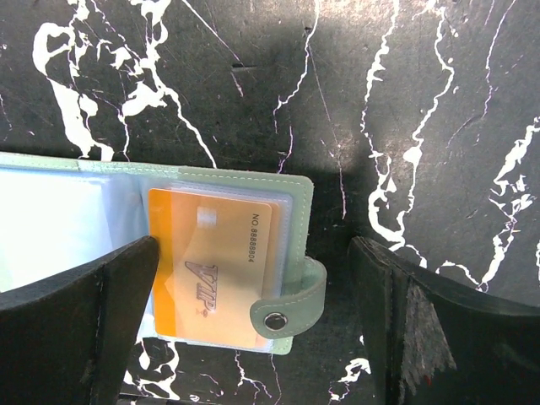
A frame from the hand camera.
How far back from the lens is point [299, 317]? Report lengths in centimetres. No need to be exact. -> roughly 15 cm
Tell me which of point [159, 316] and point [378, 25] sits nearer to the lens. -> point [378, 25]
distance from camera to point [131, 159]? Report lengths in centimetres. No need to be exact. -> roughly 14 cm
Is it the case that point [143, 336] lies farther from the camera than point [361, 271]? -> yes
Looking at this photo, what's the depth of point [473, 153]? Report lengths in centimetres. No need to be exact. -> roughly 13 cm
How far is point [159, 316] located from point [299, 317]? Report lengths in centimetres. No need to be exact. -> roughly 7 cm
Between point [473, 153] and point [378, 25], what's the distance? Report lengths in centimetres. No need to be exact. -> roughly 6 cm
